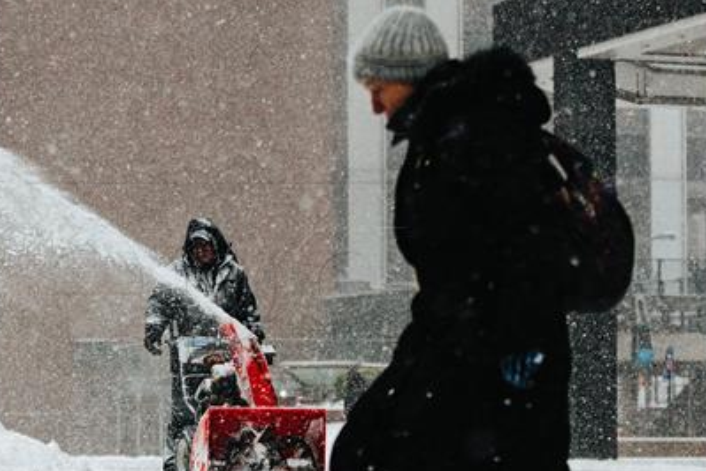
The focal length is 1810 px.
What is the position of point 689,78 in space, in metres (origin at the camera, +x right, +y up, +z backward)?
(4.15, 1.94, -22.82)

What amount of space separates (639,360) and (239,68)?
12266mm

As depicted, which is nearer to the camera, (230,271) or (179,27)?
(230,271)

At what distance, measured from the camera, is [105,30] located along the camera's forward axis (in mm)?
41153

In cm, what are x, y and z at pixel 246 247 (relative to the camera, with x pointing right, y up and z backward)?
(-241, -26, -4106)

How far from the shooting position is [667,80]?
74.9 feet

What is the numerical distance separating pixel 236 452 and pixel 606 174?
9975 millimetres

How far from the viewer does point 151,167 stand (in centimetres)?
4082

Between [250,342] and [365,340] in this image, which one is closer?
[250,342]

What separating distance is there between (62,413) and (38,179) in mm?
5150

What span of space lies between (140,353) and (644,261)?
1453 cm

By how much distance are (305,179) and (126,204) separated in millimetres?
4249

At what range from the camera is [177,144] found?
135 feet

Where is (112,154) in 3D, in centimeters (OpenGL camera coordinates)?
(-542, 182, -4054)

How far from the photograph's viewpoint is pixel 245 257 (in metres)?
40.9

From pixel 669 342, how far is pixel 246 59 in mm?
11712

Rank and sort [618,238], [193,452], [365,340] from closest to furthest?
1. [618,238]
2. [193,452]
3. [365,340]

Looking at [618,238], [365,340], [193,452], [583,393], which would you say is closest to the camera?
[618,238]

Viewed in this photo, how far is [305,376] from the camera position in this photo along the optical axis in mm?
30189

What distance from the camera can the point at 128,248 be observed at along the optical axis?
47.2 ft

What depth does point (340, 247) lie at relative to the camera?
42.1 metres

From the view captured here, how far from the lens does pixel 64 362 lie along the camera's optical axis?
38.3 meters

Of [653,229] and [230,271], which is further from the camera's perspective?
[653,229]
